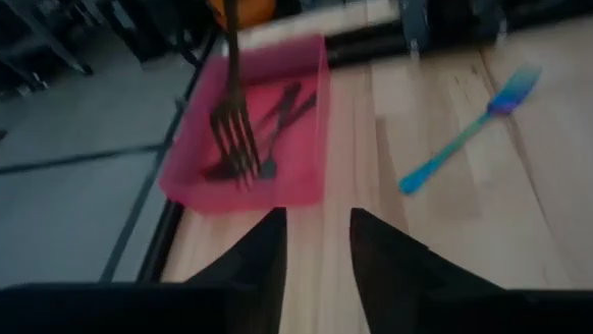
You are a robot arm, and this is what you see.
| the surface at (2, 313) distance to camera | 0.03m |
| camera-to-surface at (485, 182) distance | 0.32m |
| camera-to-surface at (465, 169) distance | 0.34m |
